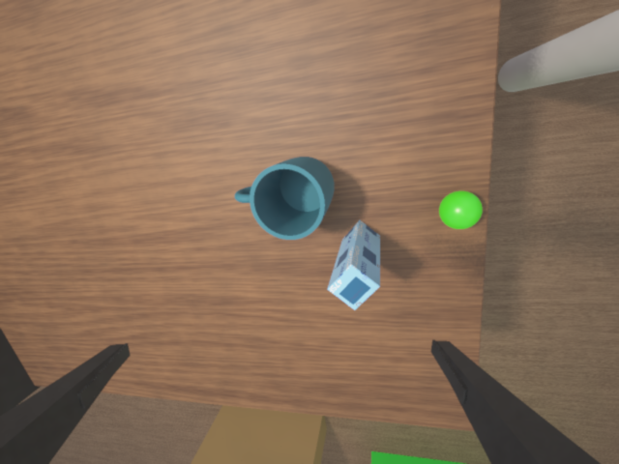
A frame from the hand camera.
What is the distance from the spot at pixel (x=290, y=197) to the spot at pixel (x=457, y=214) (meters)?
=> 0.20
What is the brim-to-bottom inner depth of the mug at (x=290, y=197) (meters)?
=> 0.08
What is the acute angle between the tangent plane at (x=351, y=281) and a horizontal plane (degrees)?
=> 0
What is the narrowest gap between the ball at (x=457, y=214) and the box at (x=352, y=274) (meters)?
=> 0.08
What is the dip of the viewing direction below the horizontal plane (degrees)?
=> 66
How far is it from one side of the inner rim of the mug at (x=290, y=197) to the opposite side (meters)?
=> 0.07
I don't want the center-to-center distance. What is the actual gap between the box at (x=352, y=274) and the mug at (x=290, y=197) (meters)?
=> 0.04
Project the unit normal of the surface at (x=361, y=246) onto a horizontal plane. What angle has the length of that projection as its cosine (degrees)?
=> 0
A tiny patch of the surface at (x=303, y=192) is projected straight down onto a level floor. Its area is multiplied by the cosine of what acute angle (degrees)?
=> 0
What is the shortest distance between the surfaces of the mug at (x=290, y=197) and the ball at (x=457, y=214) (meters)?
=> 0.13
